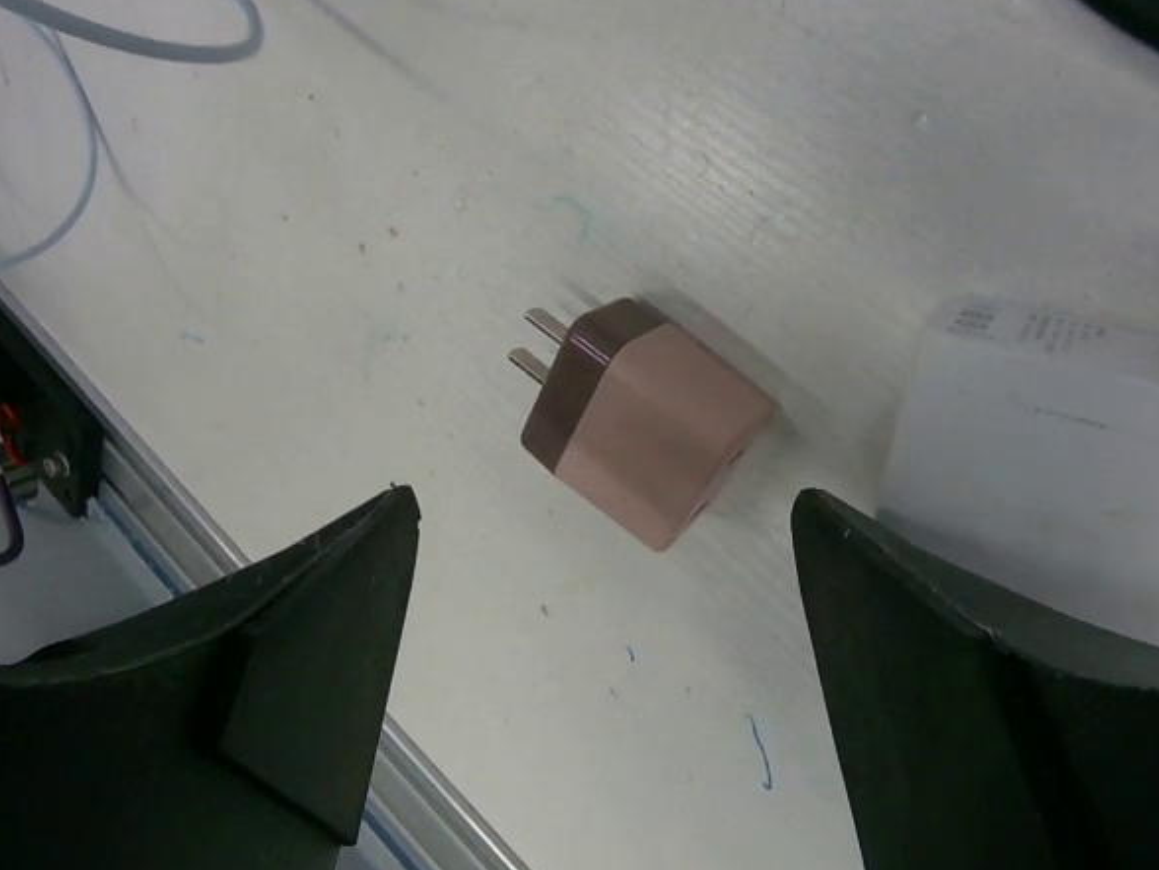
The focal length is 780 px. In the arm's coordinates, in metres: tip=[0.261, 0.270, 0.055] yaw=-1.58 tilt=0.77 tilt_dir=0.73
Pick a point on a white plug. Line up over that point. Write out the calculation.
White plug: pixel (1057, 462)
Spot straight below the gripper: (662, 469)
Offset right in the picture ≈ 0.072 m
Offset up in the picture ≈ 0.020 m
Picture right, in the arm's axes = (cos(yaw), sin(yaw)) = (cos(-1.58), sin(-1.58)) = (-0.009, -1.000)
Picture up, in the arm's axes = (-sin(yaw), cos(yaw)) = (1.000, -0.009)
Move = offset right · picture right + offset up · picture up = 0.072 · (-0.009, -1.000) + 0.020 · (1.000, -0.009) = (0.019, -0.072) m
Target = tip + move = (0.261, 0.270) + (0.019, -0.072) = (0.280, 0.198) m
Distance to move = √(0.019² + (-0.072)²) = 0.074 m
Lined up already (within 0.02 m)? 0.074 ≥ 0.02, so no
